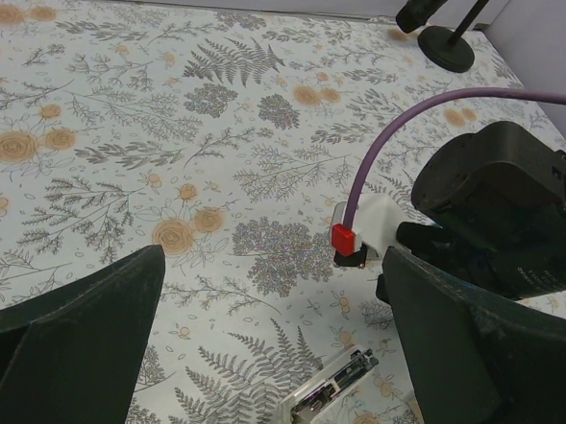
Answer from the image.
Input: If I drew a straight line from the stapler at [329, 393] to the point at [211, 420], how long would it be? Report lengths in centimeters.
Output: 9.9
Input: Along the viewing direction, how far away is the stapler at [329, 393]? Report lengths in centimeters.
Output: 31.8
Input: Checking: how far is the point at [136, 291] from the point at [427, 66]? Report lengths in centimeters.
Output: 69.4
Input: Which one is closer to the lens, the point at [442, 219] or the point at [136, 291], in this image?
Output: point at [136, 291]
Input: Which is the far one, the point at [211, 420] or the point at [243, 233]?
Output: point at [243, 233]
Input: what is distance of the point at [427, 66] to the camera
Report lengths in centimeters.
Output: 67.3
